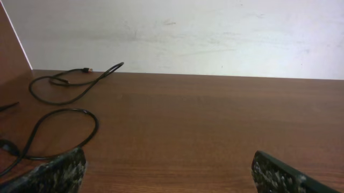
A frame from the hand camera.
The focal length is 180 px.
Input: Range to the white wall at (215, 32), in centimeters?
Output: The camera sees the white wall at (215, 32) at a depth of 55.1 cm.
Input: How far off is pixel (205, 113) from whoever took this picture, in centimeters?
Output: The distance between the lens and pixel (205, 113) is 42.1 cm.
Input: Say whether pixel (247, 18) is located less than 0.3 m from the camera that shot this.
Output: no
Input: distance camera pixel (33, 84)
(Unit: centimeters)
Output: The camera sees pixel (33, 84) at a depth of 54.3 cm.
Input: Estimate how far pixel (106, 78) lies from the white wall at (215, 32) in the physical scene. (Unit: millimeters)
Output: The white wall at (215, 32) and pixel (106, 78) are 386 mm apart.
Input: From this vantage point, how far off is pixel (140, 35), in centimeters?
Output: The distance between the lens and pixel (140, 35) is 57.1 cm.
